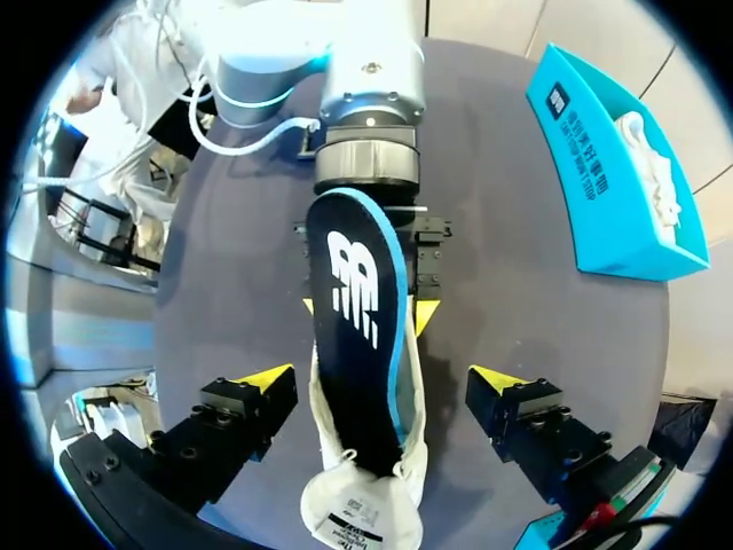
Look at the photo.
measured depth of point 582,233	9.1 inches
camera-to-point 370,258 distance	4.2 inches
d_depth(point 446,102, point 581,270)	2.4 inches
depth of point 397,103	6.1 inches
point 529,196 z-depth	10.4 inches
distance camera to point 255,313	10.2 inches
